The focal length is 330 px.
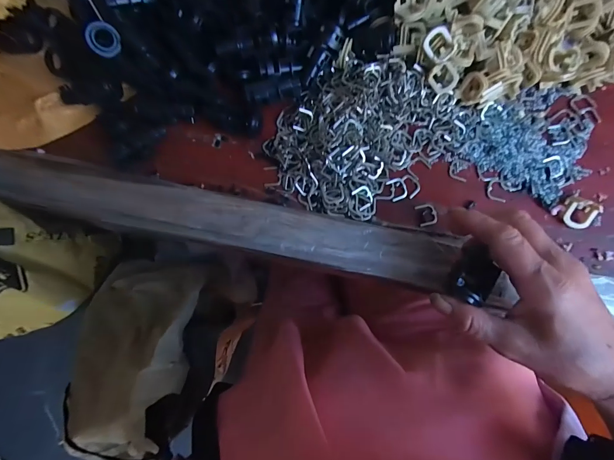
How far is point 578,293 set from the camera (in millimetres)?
182

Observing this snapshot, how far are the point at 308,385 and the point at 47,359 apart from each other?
1.211 m

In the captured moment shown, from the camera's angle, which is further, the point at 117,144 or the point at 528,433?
the point at 117,144

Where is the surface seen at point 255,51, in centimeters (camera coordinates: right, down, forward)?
(-4.6, -15.9, 29.0)

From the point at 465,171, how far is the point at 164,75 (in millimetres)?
283

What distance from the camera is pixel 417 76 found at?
29.0cm

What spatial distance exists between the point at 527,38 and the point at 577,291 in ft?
0.737

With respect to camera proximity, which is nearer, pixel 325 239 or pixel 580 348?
pixel 580 348

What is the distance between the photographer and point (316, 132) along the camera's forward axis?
0.956 ft

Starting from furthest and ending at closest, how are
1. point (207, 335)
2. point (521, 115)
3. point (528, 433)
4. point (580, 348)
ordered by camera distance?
point (207, 335) → point (521, 115) → point (528, 433) → point (580, 348)

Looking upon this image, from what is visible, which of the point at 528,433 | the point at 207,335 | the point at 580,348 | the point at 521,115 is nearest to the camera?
the point at 580,348

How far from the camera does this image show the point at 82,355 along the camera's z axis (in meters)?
0.588

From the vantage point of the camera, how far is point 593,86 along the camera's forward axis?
0.298 metres

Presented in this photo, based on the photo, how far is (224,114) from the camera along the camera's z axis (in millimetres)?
302

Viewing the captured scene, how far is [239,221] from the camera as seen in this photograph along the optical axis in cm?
27.8

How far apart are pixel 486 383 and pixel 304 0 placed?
1.251 feet

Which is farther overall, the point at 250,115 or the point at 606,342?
the point at 250,115

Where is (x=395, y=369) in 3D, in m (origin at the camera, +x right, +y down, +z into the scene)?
(0.079, 0.124, 0.290)

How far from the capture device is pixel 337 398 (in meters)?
0.273

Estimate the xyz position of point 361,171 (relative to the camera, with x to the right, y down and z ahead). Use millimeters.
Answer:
(48, -51, 287)

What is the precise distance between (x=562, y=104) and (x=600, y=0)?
8.0 centimetres

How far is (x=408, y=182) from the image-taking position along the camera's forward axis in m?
0.292

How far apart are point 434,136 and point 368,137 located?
6.2 cm
